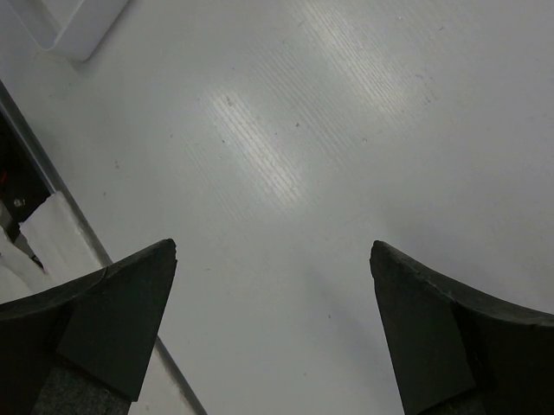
For my depth test, please say which of the spot at (257, 112) and the spot at (160, 313) is the farther object. Use a full sentence.
Of the spot at (257, 112) and the spot at (160, 313), the more remote from the camera is the spot at (257, 112).
So how far away from us is the spot at (512, 170) in this picture in centimeters? Use a full sentence.
The scene depth at the spot at (512, 170) is 26.2 cm.
closer one? the spot at (123, 176) / the spot at (396, 134)
Use a full sentence.
Comparing how far the spot at (123, 176) and the spot at (396, 134) are from the camera, the nearer is the spot at (396, 134).
what is distance of the spot at (511, 146) to the camera
Measure in centimeters. Use a full sentence.
In this image, the depth of the spot at (511, 146) is roughly 26.0 cm.
distance from the spot at (160, 313) to the spot at (396, 134) in centimeters? Use a full sentence.
distance from the spot at (160, 313) to the spot at (396, 134) is roughly 23.5 cm
Could you tell me how far apart the spot at (511, 146) and the spot at (123, 176) really are in centimeters? Use a full sentence.
Going straight from the spot at (511, 146) to the spot at (123, 176) covers 38.5 cm.
Tell me how far into the scene the spot at (330, 174) sits, measured from the camera. Measure in centimeters. Use a full sentence.
In camera coordinates, the spot at (330, 174) has a depth of 31.0 cm.
